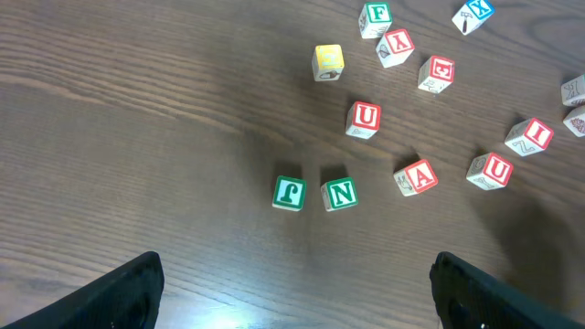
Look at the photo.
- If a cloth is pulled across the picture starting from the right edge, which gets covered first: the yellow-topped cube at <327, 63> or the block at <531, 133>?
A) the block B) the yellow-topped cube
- A
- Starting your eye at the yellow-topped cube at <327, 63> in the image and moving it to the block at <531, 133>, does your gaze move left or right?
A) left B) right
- B
